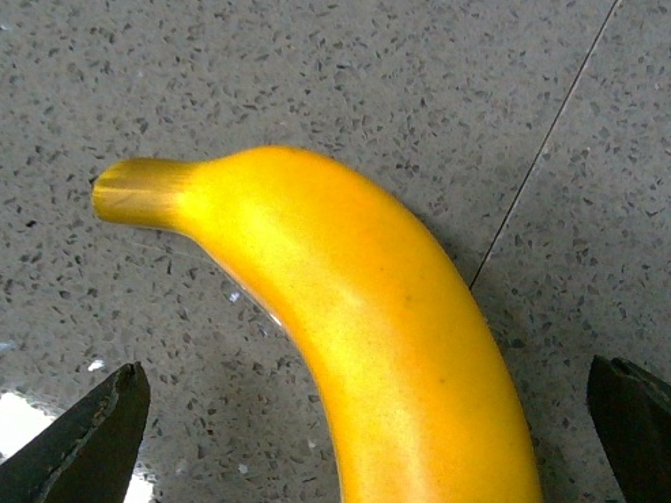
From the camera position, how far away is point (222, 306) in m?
0.139

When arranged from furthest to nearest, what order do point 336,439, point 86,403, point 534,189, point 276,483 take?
1. point 534,189
2. point 276,483
3. point 336,439
4. point 86,403

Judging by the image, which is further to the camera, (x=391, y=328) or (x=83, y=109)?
(x=83, y=109)

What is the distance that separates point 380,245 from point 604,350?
0.068m

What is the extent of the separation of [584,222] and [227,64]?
11.0cm

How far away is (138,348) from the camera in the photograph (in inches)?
5.36

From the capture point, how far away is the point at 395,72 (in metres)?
0.160

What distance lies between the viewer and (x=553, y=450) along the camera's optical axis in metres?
0.129

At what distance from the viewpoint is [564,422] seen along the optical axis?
130 mm

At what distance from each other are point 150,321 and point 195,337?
0.51 inches

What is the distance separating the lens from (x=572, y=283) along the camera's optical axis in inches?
5.54

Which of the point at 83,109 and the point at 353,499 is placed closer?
the point at 353,499

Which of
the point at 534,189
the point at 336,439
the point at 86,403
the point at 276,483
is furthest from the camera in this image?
the point at 534,189

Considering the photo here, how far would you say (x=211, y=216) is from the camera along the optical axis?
12.0cm

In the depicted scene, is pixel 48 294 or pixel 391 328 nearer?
pixel 391 328

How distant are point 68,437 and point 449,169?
0.114m

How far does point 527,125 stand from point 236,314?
9.6cm

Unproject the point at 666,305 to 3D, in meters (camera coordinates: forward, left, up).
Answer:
(0.139, -0.082, -0.013)

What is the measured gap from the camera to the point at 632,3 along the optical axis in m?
0.167

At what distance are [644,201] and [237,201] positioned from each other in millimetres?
107

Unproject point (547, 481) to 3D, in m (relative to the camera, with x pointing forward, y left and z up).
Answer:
(0.127, -0.049, -0.053)

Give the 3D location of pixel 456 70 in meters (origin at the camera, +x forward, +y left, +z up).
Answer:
(0.160, -0.035, 0.053)

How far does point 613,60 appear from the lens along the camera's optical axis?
0.161m
